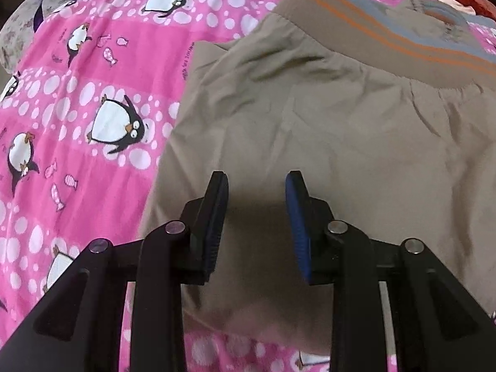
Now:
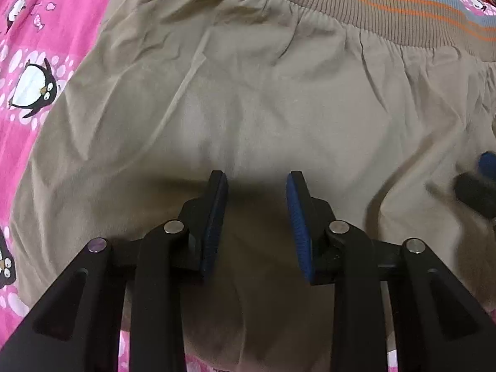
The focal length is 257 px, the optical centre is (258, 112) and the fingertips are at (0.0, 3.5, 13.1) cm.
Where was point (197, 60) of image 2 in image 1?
[288, 114]
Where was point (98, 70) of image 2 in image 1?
[199, 122]
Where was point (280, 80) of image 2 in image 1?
[353, 127]
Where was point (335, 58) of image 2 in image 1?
[394, 106]
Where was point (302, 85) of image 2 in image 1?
[371, 135]
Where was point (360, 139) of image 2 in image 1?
[413, 175]
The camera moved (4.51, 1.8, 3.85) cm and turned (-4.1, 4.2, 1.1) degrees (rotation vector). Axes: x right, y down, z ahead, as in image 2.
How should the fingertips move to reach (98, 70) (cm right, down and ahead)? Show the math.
Same point in image 1: (199, 122)
Lens distortion: too large to triangulate
Depth: about 12.7 cm
Right of the camera: about -9.2 cm
Down from the camera: about -2.5 cm
From the fingertips = (right, down, depth) - fingertips = (-9.2, -2.5, 12.7) - (0.0, 3.5, 13.1) = (-9.2, -6.0, -0.4) cm
Would the fingertips close on that exact spot? no
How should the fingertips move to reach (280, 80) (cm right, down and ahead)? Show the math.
Same point in image 1: (353, 127)
Lens distortion: too large to triangulate
Depth: about 14.9 cm
Right of the camera = (x - centre x) * depth / focal length = (280 - 258) * 14.9 / 257 = 1.3 cm
Down from the camera = (y - centre y) * depth / focal length = (80 - 112) * 14.9 / 257 = -1.9 cm
From the fingertips = (right, down, depth) - fingertips = (1.3, -1.9, 14.9) - (0.0, 3.5, 13.1) = (1.3, -5.4, 1.8) cm
Would the fingertips close on that exact spot? no
